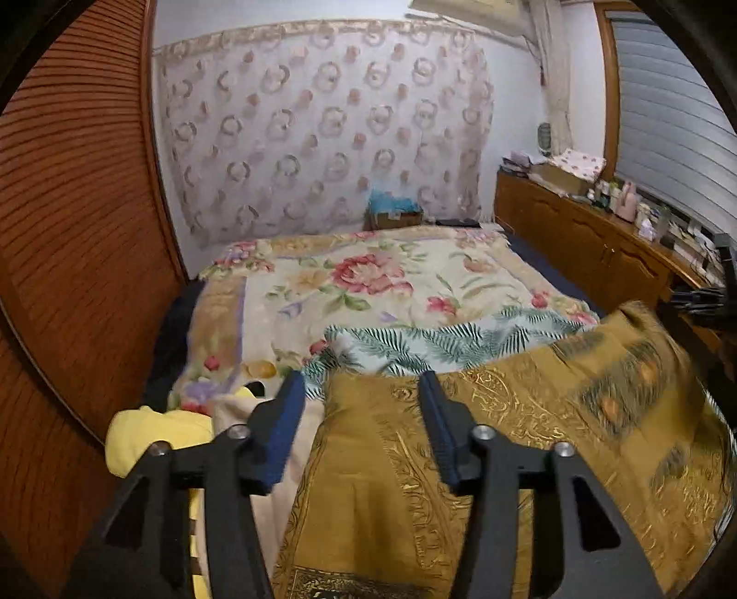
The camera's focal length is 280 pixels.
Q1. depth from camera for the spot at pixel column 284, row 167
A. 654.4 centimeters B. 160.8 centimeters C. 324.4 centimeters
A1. B

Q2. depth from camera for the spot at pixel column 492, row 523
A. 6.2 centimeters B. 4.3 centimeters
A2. B

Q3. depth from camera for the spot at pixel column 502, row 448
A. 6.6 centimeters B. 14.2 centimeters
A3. A

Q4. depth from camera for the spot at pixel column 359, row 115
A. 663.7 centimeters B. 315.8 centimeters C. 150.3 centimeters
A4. C

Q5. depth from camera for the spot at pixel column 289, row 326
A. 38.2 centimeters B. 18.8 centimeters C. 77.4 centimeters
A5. C

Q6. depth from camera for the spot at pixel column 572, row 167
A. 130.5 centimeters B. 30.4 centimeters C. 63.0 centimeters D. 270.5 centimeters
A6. A

